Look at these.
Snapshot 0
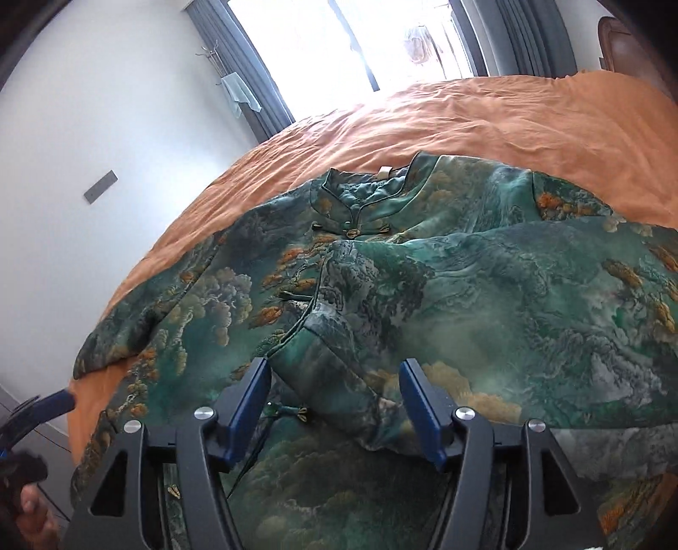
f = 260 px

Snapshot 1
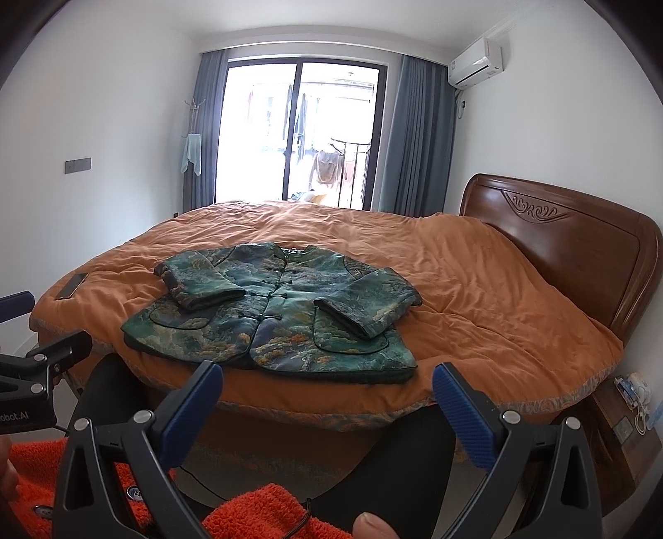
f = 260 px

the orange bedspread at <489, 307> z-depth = 0.669 metres
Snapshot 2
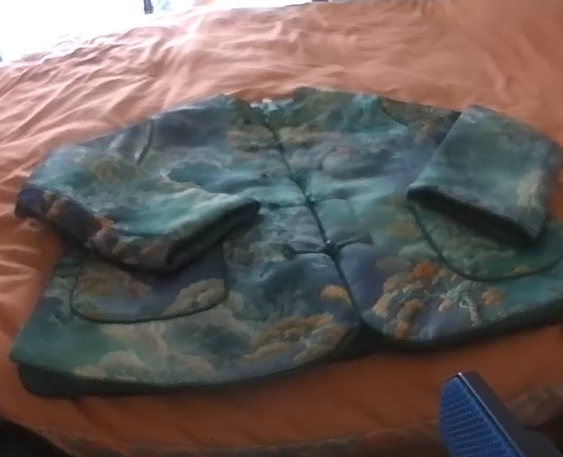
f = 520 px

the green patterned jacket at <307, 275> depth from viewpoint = 0.436 metres
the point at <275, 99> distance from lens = 0.892 metres
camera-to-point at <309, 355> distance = 0.371 metres
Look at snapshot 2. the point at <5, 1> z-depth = 2.658 metres
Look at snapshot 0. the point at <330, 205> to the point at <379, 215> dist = 0.067 metres
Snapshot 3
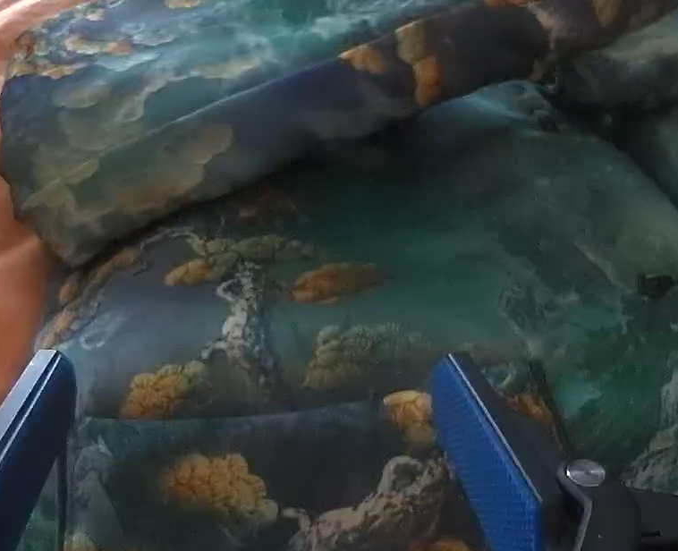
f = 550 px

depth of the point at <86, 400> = 0.150 metres
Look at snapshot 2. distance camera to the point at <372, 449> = 0.383 metres
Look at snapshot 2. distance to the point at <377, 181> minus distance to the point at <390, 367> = 0.206 metres
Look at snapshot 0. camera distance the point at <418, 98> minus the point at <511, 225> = 0.478 metres
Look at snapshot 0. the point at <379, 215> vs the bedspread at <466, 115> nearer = the point at <379, 215>
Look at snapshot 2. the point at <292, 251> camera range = 0.467 metres
